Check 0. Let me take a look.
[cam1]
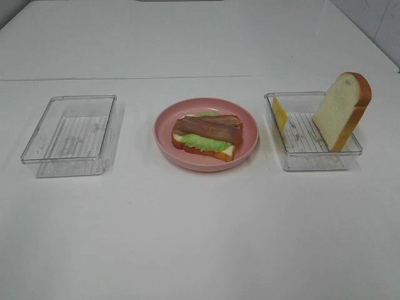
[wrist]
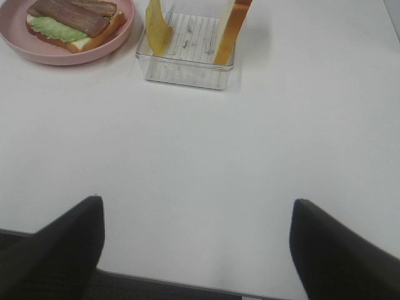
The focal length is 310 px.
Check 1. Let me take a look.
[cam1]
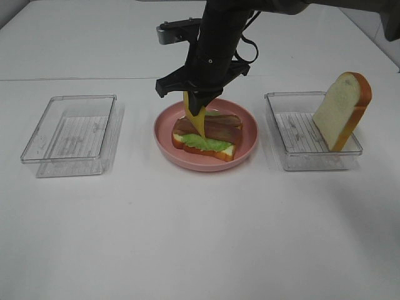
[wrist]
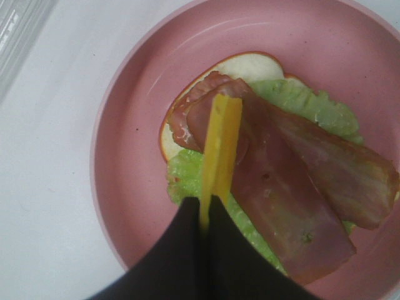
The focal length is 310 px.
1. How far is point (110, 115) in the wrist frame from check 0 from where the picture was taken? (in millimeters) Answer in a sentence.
That's 411 millimeters.
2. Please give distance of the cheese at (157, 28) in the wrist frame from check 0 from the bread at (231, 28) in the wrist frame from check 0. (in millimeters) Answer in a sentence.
The distance is about 123 millimeters.
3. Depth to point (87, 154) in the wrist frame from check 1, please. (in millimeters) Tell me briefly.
218 millimeters or so.
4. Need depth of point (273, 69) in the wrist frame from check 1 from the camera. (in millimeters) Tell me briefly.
188 millimeters.
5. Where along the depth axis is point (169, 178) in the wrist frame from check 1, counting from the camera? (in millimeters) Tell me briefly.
Maybe 192 millimeters.
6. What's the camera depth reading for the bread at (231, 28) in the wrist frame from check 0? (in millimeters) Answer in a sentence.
The depth is 412 millimeters.
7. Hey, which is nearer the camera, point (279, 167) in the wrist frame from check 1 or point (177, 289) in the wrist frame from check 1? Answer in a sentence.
It looks like point (177, 289) in the wrist frame from check 1 is nearer.
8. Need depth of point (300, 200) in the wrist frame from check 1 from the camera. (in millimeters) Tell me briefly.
Roughly 180 millimeters from the viewpoint.
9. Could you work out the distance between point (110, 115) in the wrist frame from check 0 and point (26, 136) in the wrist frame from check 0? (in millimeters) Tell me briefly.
~102 millimeters
